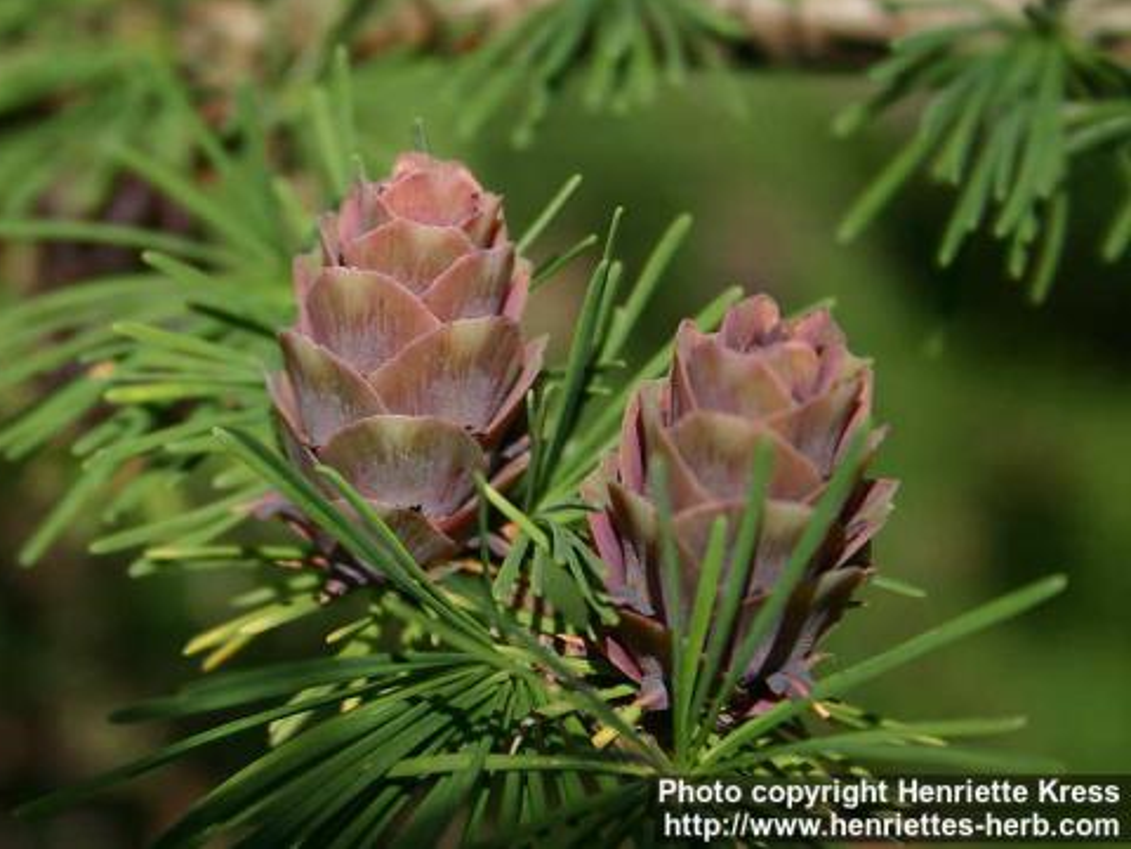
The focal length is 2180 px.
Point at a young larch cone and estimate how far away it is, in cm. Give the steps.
Location: (715, 482)
Edges: (658, 708), (776, 307)
Span in pixels = √((776 − 658)² + (708 − 307)²) = 418 px
Physical span ≈ 2.5 cm
Distance from the camera = focal length × physical span ÷ span in pixels = 2180 × 2.5 ÷ 418 = 13.0 cm
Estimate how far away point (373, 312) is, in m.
0.14
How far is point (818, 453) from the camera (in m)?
0.13
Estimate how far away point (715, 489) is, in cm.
13.0
